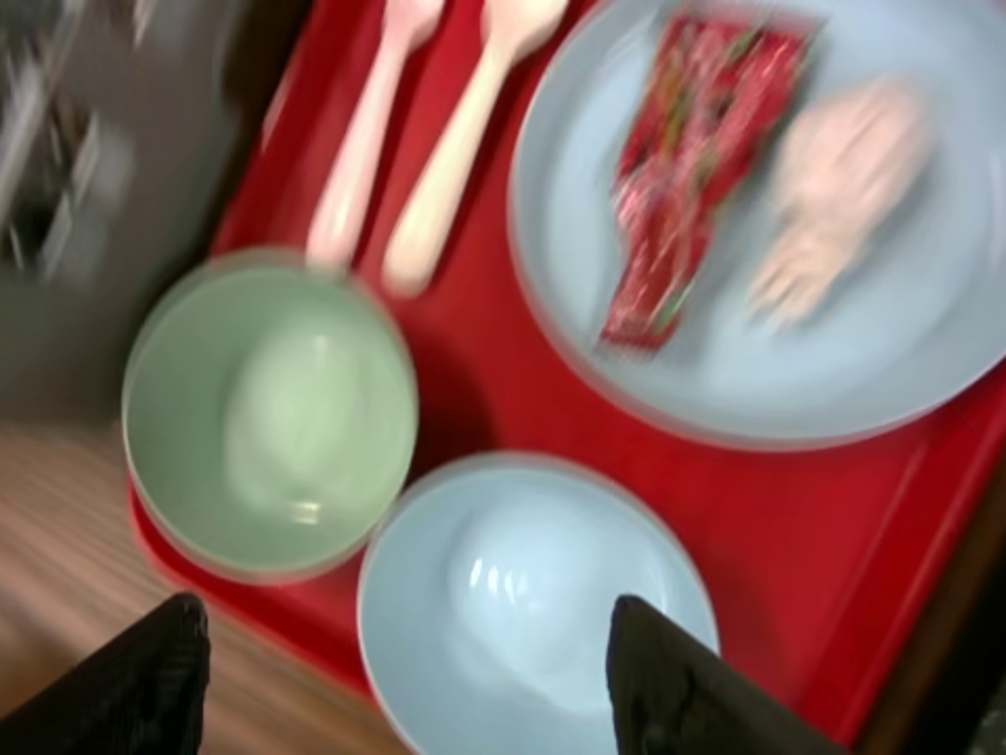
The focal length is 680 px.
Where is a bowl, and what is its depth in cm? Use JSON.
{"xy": [271, 389], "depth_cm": 30.1}
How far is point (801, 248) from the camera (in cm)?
24.3
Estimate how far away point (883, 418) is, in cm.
23.3
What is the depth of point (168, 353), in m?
0.276
